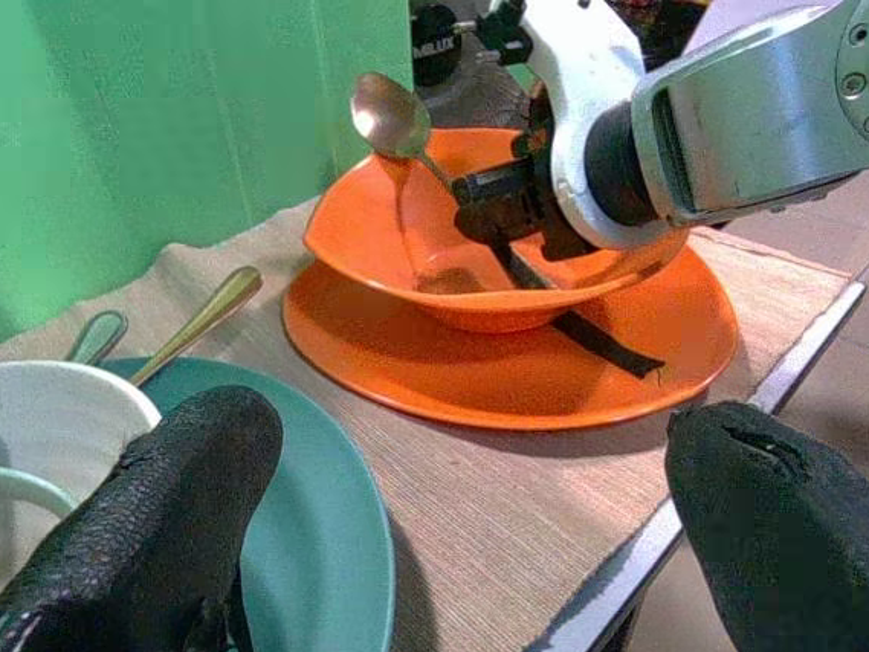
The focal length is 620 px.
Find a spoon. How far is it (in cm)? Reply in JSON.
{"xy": [390, 119], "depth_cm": 34.0}
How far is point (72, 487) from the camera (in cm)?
20.6
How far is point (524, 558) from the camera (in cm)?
21.5
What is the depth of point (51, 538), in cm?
6.3
